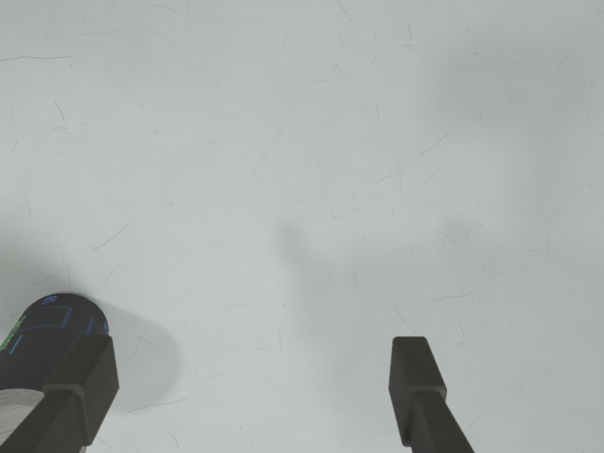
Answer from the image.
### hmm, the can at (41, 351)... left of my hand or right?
left

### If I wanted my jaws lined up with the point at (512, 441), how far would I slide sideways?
right 8 inches

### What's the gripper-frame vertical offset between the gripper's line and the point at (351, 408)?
down 8 inches

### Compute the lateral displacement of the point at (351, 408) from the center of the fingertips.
right 2 inches

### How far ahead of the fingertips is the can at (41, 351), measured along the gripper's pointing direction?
4 inches

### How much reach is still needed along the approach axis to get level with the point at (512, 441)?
10 inches

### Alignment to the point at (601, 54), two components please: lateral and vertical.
right 10 inches, then up 2 inches

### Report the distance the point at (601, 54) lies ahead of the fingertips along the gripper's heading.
13 inches

